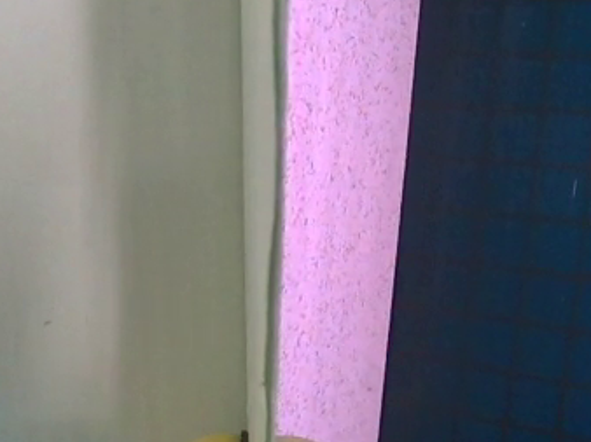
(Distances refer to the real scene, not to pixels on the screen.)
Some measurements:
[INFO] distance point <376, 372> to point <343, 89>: 23 cm.
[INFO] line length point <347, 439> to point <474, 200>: 19 cm.
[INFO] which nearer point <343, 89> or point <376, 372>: Point <343, 89>.
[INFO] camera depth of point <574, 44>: 47 cm.
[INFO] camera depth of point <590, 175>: 47 cm.
